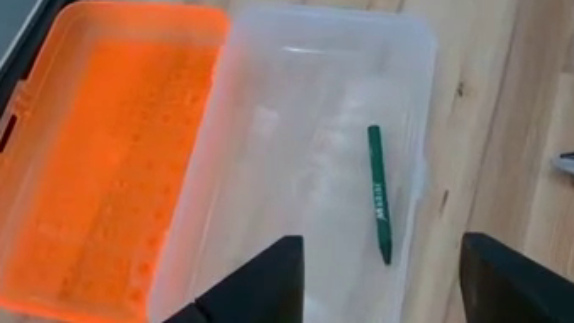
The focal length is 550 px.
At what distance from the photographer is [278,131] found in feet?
1.191

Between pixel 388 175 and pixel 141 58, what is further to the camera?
pixel 141 58

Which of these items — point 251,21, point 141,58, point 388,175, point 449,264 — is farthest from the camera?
point 141,58

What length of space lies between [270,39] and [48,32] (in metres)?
0.168

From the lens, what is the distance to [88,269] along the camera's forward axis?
35.3 cm

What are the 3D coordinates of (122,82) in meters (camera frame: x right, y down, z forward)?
(-0.117, -0.057, 0.406)

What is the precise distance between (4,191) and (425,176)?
0.272 meters

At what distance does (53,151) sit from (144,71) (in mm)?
83

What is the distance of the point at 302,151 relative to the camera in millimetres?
353

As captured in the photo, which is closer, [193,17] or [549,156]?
[549,156]

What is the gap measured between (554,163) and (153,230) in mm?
249

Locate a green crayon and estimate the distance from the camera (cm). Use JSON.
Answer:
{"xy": [380, 191], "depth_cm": 32.5}

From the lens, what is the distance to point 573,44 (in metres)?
0.343

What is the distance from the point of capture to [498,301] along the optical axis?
83 mm

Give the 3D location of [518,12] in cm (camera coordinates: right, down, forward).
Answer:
(15.8, -10.2, 36.1)

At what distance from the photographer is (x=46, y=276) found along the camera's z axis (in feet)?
1.171

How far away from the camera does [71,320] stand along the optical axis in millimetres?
323

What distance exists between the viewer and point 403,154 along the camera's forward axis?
1.110 ft
